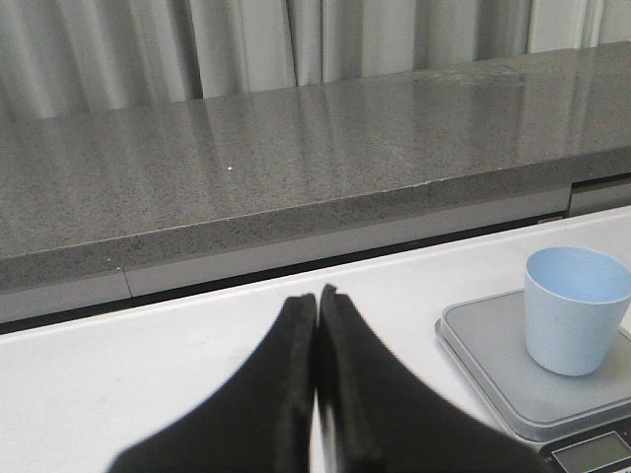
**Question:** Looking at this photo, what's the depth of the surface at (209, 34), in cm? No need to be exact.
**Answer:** Looks like 104 centimeters.

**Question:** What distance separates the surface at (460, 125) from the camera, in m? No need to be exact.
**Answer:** Its depth is about 0.77 meters.

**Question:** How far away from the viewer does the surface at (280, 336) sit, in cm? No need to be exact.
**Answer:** 10 centimeters.

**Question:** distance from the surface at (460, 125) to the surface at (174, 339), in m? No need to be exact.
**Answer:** Close to 0.53 meters.

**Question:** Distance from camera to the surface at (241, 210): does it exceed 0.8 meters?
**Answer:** Nope.

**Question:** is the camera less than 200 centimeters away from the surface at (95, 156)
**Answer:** Yep.

